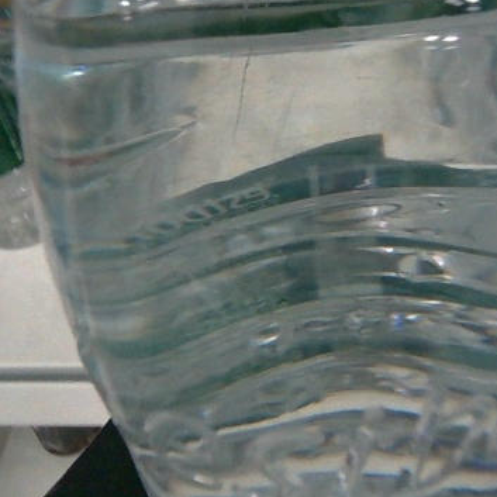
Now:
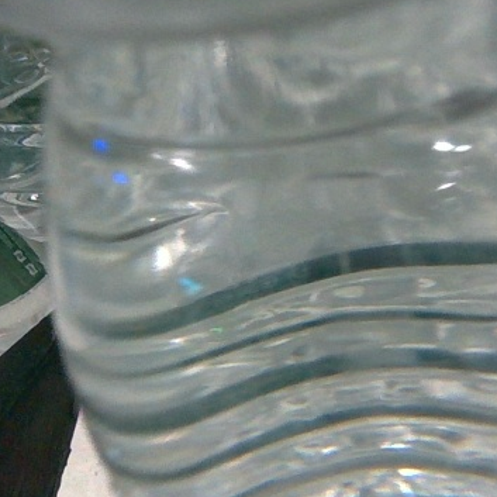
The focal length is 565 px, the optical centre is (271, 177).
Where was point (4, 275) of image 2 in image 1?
[5, 151]
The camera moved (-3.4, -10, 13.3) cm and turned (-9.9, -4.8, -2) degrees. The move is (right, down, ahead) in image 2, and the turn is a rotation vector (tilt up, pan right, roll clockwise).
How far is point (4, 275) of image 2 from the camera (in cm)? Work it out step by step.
Match in image 1: (5, 151)
Lens distortion: small
Corrected for the turn = (5, 151) rotated by (9.9, 4.8, 2) degrees = (58, 46)
Shift in y = 46 - 275 = -229 px
Pixels from centre = 46 - 177 = -131 px
Depth = (focal length * move down - pixels from centre * move ahead) / shift = (565 * (-10) - (-131) * 13.3) / (-229) = (-5650 - (-1742.3)) / (-229) = -3907.7 / (-229) = 17.1 cm
